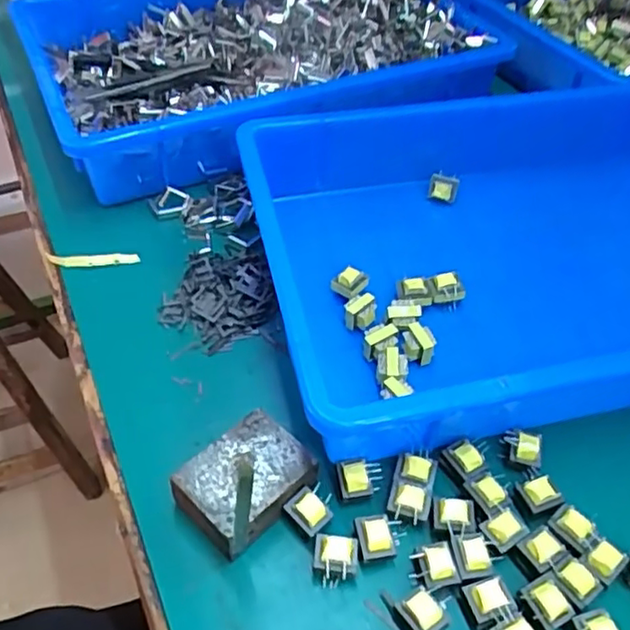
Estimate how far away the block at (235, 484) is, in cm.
29.5
